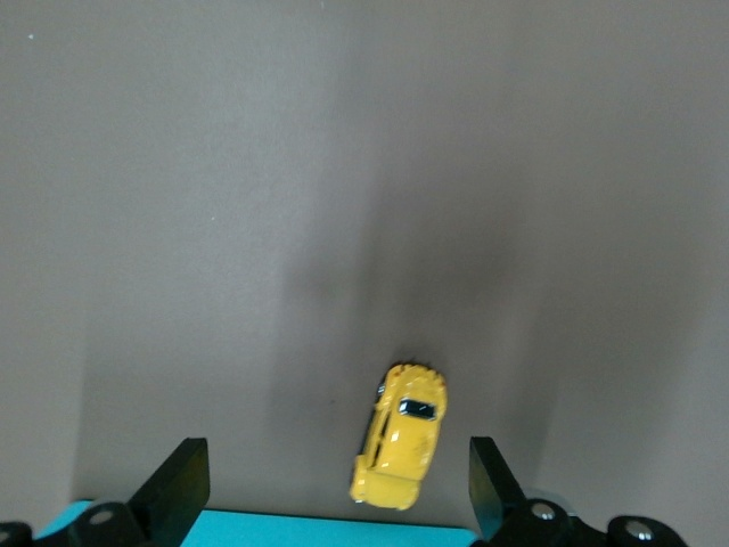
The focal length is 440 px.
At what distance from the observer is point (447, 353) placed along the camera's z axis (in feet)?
0.953

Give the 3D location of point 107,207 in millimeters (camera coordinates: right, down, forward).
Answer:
(-150, -40, 252)

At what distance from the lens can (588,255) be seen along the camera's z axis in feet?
0.935

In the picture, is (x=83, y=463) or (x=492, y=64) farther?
(x=83, y=463)

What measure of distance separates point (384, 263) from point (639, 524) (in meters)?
0.197

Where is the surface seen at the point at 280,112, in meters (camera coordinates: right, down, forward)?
(-0.050, -0.095, 0.251)

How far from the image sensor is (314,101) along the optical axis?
0.825 ft

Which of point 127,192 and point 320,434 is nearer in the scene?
point 127,192

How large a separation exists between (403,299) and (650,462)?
22.1 centimetres

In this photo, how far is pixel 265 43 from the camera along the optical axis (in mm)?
243

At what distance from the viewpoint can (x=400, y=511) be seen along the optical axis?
0.306 meters

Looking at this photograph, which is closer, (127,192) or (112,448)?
(127,192)

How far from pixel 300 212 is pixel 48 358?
17.6 cm

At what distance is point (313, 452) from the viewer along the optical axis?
0.293m

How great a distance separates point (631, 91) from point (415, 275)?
172 millimetres

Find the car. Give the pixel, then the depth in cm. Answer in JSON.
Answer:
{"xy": [401, 435], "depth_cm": 26.4}

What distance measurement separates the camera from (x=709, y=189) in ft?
0.926

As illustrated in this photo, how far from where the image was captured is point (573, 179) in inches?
10.77
